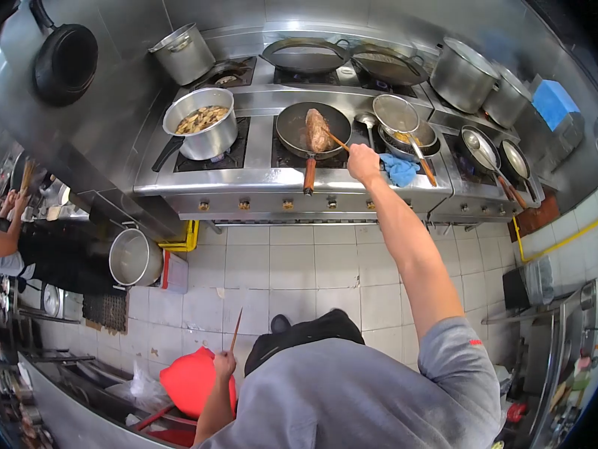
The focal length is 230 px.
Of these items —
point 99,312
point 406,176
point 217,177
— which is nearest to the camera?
point 406,176

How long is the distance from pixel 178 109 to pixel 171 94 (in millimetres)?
292

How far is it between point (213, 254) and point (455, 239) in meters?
1.837

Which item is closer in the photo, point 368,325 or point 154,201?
point 154,201

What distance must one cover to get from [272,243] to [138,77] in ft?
4.166

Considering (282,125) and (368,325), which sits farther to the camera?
(368,325)

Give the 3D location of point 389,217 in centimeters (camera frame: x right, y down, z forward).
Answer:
(16.6, -1.4, 40.1)

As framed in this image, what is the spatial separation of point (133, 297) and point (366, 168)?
1.647 m

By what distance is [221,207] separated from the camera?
4.133 feet

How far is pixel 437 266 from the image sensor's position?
0.291m

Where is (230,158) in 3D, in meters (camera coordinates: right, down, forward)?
(-0.260, -0.253, 0.830)

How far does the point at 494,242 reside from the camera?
150.1 centimetres

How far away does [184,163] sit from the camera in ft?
2.665

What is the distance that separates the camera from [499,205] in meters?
0.994

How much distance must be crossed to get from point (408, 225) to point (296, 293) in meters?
1.149

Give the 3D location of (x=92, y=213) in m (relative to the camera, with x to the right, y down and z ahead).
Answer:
(-1.300, -0.076, 1.011)

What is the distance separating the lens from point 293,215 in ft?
4.672

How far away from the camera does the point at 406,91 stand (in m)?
0.937

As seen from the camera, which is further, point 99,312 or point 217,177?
point 99,312

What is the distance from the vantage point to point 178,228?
47.56 inches

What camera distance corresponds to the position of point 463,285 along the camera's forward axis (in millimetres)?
1421

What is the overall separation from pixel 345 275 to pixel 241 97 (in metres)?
1.232

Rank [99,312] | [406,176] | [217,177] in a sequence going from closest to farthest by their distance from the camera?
[406,176], [217,177], [99,312]
